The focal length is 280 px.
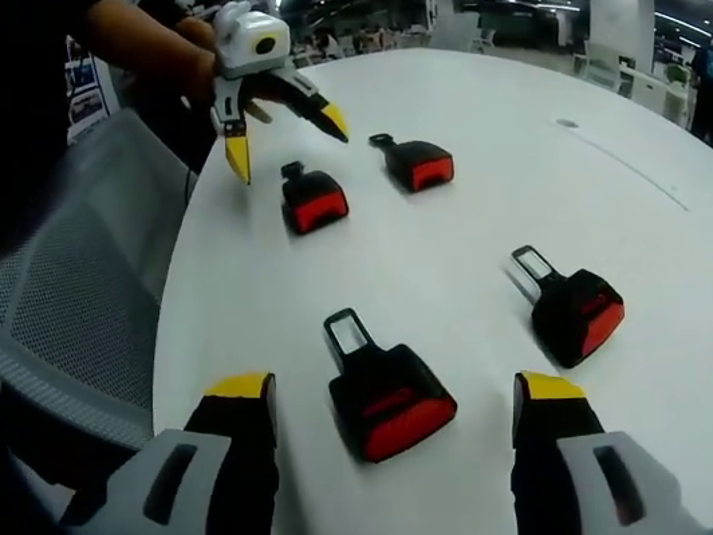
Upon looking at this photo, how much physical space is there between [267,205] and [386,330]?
8.41 inches

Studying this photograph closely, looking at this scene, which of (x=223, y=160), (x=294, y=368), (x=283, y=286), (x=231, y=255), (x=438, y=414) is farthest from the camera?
(x=223, y=160)

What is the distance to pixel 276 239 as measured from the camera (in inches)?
10.31

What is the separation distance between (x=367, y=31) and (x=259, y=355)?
250.67 inches

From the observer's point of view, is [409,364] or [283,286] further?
[283,286]

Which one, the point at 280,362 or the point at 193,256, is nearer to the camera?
the point at 280,362

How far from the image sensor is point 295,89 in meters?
0.27

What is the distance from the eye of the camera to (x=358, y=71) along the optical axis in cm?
92.5

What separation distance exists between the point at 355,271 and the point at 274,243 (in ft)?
0.30

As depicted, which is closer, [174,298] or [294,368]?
[294,368]

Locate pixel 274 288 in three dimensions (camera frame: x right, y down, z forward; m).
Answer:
(-0.065, 0.017, 0.217)

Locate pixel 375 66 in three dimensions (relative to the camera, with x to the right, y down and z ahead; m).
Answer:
(0.062, -0.846, 0.978)

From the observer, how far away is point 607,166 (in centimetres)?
25.0

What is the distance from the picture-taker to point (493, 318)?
16.1cm

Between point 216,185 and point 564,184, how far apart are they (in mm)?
476

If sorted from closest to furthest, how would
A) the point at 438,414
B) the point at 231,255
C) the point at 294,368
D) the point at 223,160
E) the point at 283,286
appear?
1. the point at 438,414
2. the point at 294,368
3. the point at 283,286
4. the point at 231,255
5. the point at 223,160

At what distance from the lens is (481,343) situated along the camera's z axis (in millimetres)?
151

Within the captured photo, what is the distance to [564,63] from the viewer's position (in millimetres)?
2884

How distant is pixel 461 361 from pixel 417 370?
0.04 meters

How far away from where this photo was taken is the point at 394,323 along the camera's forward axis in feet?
0.57

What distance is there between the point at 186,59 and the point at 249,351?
35.0 centimetres

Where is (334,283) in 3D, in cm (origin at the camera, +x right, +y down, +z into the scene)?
(-1.6, 1.2, 20.9)

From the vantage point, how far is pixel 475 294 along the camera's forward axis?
0.579ft
